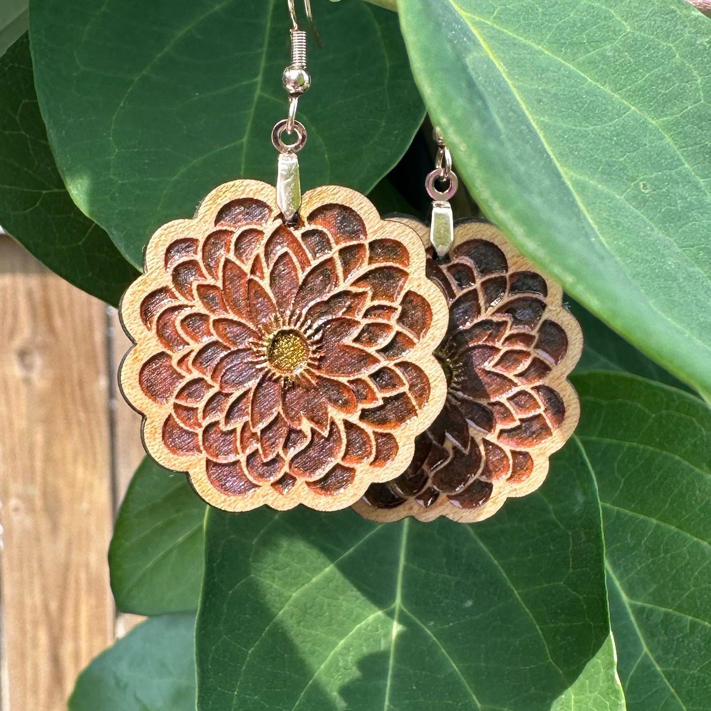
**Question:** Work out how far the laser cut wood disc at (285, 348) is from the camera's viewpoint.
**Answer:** Approx. 13.2 cm.

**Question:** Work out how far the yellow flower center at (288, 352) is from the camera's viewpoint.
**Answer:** Approx. 13.2 cm.

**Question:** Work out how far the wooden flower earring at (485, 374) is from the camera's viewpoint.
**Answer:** Approx. 13.8 cm.

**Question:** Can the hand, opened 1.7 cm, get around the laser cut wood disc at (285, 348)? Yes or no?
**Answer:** No.

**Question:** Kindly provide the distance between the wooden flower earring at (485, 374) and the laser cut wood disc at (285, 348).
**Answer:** Approx. 2.4 cm.

